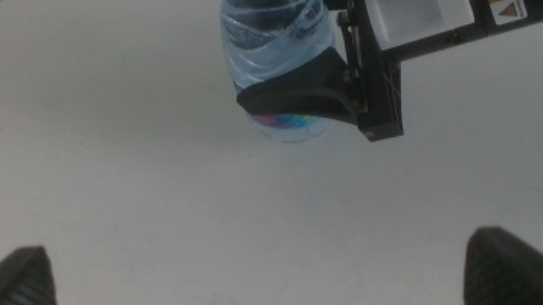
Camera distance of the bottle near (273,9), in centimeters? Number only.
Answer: 35.2
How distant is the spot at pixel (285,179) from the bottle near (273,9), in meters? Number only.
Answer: 0.157
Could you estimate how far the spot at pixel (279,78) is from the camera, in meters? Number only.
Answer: 0.383
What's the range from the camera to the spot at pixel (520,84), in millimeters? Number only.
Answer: 475
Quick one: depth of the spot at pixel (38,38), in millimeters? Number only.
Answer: 586
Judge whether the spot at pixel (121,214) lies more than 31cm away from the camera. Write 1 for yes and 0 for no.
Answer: 1
